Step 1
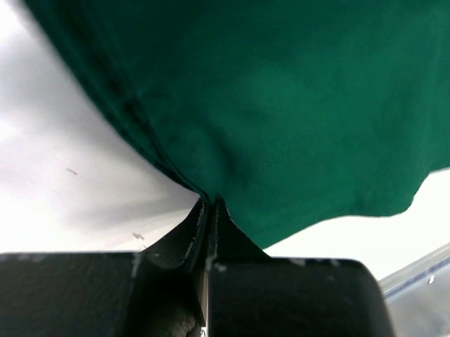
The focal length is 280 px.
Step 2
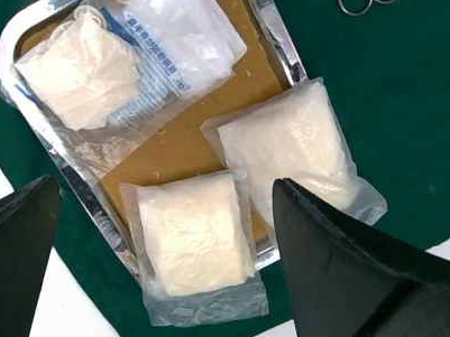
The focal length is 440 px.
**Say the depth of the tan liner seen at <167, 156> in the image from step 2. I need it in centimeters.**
Around 33.1 cm.

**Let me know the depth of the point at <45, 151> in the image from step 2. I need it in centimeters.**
Around 31.1 cm.

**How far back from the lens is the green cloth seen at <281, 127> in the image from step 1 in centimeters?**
Around 13.8 cm.

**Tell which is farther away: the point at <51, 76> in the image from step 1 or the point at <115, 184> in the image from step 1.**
The point at <115, 184> in the image from step 1.

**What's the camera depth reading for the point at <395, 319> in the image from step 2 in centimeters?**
Around 6.9 cm.

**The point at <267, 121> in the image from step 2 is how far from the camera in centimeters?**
Around 31.2 cm.

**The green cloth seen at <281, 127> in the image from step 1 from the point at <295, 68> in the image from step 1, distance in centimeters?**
Around 2.9 cm.

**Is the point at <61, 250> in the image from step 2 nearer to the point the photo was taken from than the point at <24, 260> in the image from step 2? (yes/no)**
No.

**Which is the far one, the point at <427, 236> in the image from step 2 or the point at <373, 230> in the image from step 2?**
The point at <427, 236> in the image from step 2.

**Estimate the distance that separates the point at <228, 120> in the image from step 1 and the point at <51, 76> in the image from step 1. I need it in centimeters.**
Around 7.1 cm.

